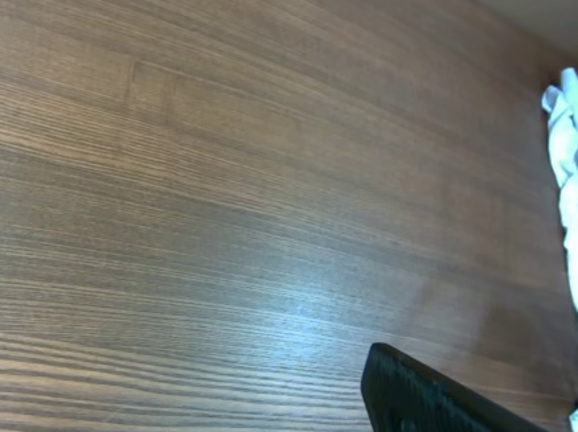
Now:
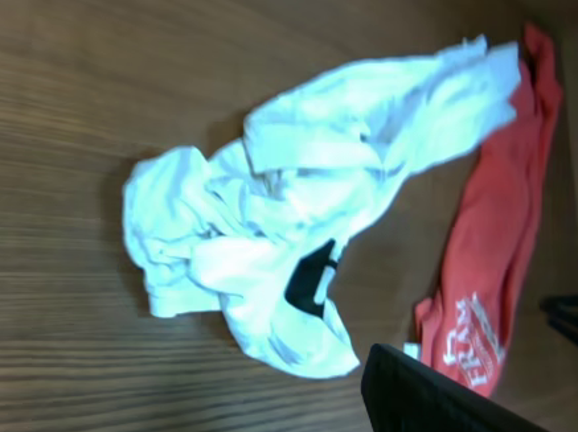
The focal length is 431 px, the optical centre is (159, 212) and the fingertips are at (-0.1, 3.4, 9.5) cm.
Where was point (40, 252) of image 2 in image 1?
[125, 274]
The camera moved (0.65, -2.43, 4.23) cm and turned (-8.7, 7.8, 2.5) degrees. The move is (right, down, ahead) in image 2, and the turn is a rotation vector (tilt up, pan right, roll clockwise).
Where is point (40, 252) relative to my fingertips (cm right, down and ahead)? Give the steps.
Match in image 1: (125, 274)
Lens distortion: small
With the camera's turn undone = (125, 274) rotated by (8.7, -7.8, -2.5) degrees = (67, 211)
Shift in y = 211 - 252 = -41 px
Pixels from centre = 211 - 212 = -1 px
Depth = (focal length * move down - pixels from centre * move ahead) / shift = (431 * (-2.43) - (-1) * 4.23) / (-41) = (-1047.33 - (-4.23)) / (-41) = -1043.1 / (-41) = 25.4 cm
Right of the camera = (x - centre x) * depth / focal length = (40 - 159) * 25.4 / 431 = -7.0 cm
Down from the camera = (y - centre y) * depth / focal length = (252 - 212) * 25.4 / 431 = 2.4 cm
Offset = (right, down, depth) - fingertips = (-7.0, 2.4, 25.4) - (-0.1, 3.4, 9.5) = (-6.9, -1.0, 15.9) cm
Is that point where the fingertips would close? no
